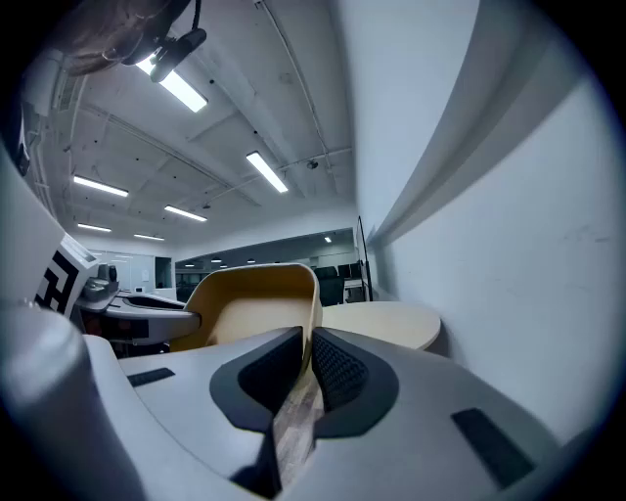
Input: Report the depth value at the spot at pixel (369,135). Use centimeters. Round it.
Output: about 110 cm
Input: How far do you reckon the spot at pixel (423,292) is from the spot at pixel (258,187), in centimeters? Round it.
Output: about 396 cm
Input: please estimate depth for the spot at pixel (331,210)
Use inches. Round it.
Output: about 155 in
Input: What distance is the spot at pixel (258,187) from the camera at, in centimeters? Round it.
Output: about 353 cm
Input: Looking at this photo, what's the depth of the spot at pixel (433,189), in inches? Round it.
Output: about 25 in
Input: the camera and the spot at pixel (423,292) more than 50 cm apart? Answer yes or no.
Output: yes
